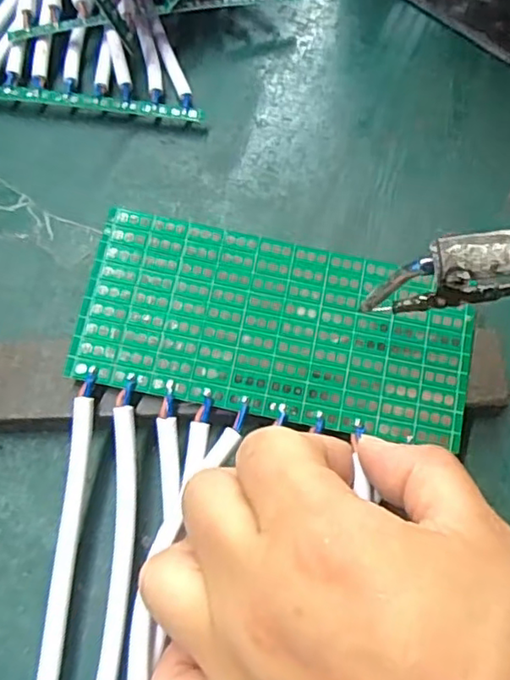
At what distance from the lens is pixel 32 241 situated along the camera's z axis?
0.821 ft

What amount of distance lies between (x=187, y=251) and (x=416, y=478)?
0.352ft

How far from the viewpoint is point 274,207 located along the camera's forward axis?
257mm

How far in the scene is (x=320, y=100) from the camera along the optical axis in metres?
0.280

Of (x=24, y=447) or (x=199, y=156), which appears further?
(x=199, y=156)

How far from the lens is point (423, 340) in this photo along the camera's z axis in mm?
211

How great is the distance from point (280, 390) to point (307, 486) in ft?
0.188

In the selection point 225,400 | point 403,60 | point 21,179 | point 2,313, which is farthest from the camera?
point 403,60

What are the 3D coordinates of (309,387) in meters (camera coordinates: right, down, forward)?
(0.019, 0.016, 0.207)

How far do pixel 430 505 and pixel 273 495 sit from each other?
46mm

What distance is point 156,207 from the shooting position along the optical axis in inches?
10.12

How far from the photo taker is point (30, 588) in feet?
0.655

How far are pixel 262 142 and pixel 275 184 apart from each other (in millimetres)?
23

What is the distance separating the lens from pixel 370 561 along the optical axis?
0.137 metres

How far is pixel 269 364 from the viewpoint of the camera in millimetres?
209

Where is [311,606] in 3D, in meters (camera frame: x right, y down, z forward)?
(0.013, 0.059, 0.137)

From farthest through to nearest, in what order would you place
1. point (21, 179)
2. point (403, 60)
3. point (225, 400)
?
point (403, 60) > point (21, 179) > point (225, 400)

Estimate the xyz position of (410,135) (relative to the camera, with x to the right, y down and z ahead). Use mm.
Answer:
(69, -91, 268)

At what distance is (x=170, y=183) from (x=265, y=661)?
7.36 inches

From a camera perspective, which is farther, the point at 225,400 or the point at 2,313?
the point at 2,313

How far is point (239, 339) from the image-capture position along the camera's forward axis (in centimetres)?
21.0

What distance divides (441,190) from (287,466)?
15.7 centimetres

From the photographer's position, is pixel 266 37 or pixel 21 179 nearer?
pixel 21 179
